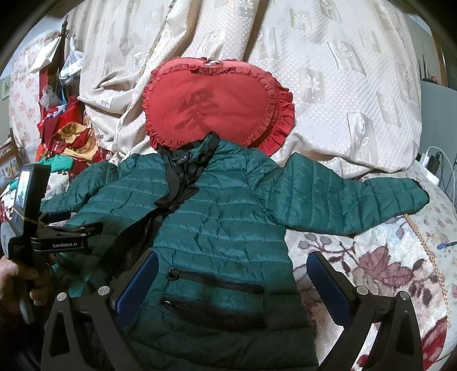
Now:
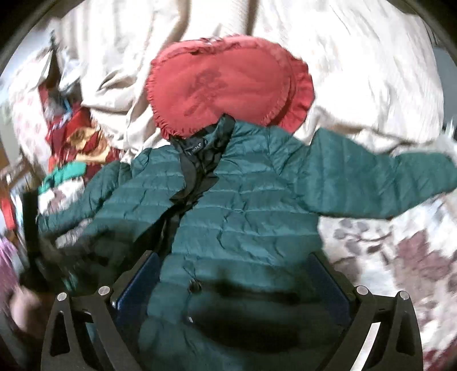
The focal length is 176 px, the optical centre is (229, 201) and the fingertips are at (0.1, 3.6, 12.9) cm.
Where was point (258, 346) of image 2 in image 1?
[230, 327]
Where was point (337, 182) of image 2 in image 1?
[304, 201]
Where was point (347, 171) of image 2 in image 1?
[314, 192]
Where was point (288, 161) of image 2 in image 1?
[263, 180]
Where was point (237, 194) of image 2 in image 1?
[214, 205]
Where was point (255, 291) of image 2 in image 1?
[226, 282]
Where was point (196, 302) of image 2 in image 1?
[174, 287]
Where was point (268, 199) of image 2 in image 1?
[242, 211]
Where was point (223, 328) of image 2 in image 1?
[199, 311]
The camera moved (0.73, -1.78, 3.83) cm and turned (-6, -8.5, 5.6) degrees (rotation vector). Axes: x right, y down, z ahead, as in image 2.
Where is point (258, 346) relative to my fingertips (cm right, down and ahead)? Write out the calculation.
Same point in image 1: (230, 327)
Lens distortion: too large to triangulate
Depth by eye ≈ 11.4 cm
Right of the camera ≈ 2.6 cm
Down from the camera ≈ 12.8 cm
Offset = (right, down, depth) - fingertips = (2.6, 12.8, 11.4) - (0.1, 3.6, 12.9) = (2.5, 9.2, -1.5) cm
Between the fingers? no
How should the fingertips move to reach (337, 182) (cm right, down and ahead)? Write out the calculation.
Same point in image 1: (304, 201)
Lens distortion: too large to triangulate
Depth by eye ≈ 24.8 cm
Right of the camera ≈ 17.5 cm
Down from the camera ≈ -3.1 cm
Offset = (right, down, depth) - fingertips = (17.5, -3.1, 24.8) - (0.1, 3.6, 12.9) = (17.4, -6.7, 11.9) cm
Between the fingers? no
